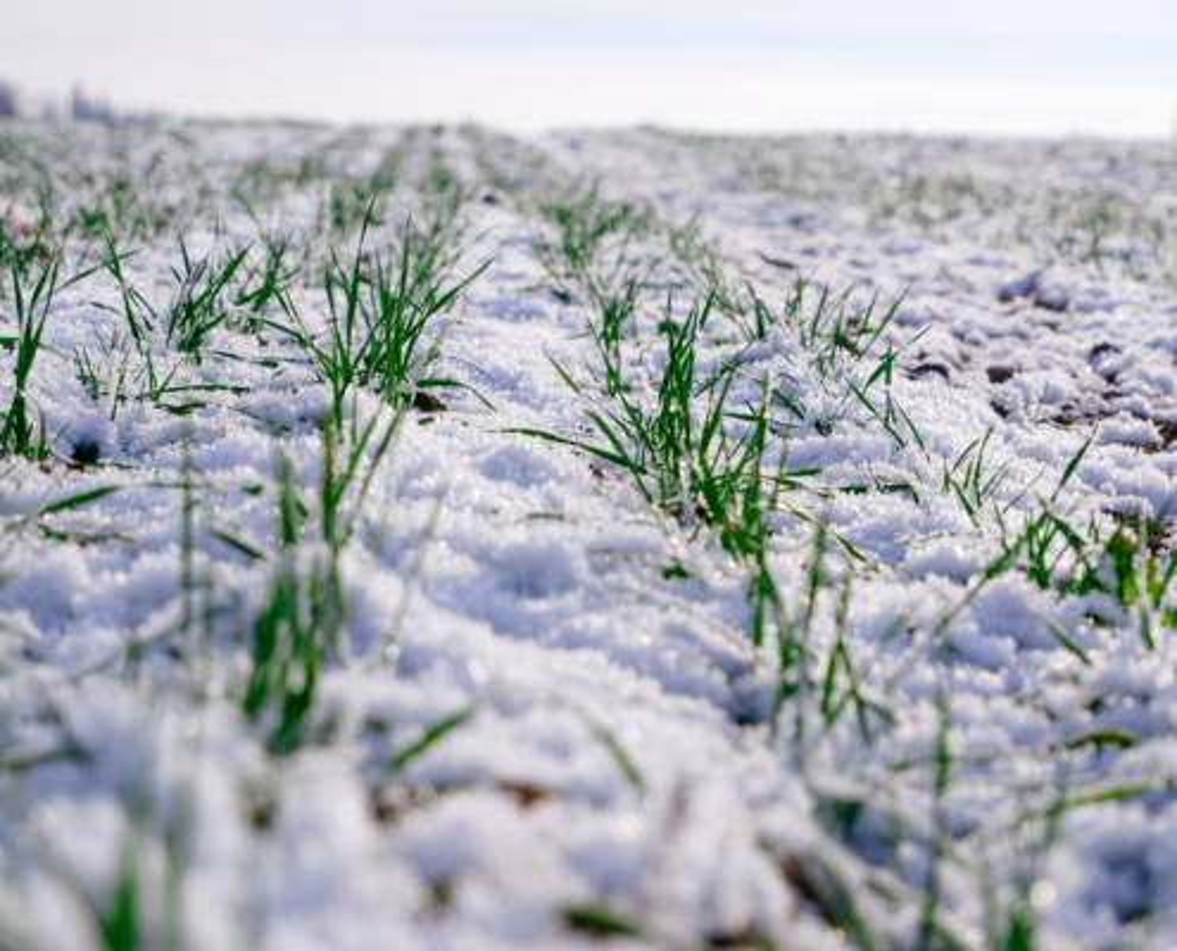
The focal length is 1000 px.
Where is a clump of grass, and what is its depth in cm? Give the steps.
Position in the image: (379, 324)
Endpoints: (334, 419), (431, 253)
Apparent size = √((431 - 334)² + (419 - 253)²) = 192 px
True size ≈ 11.0 cm
Distance from the camera = focal length × true size / apparent size = 1000 × 11.0 / 192 = 57.3 cm
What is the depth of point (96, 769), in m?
0.304
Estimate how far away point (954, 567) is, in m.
0.454
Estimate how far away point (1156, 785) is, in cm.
34.4
